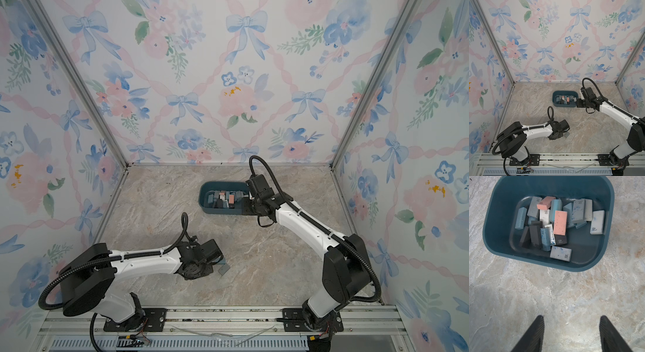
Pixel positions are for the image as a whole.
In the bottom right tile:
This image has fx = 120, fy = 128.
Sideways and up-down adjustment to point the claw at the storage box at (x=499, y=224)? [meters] left 0.166; up 0.029
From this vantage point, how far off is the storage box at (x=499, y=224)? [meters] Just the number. 0.264
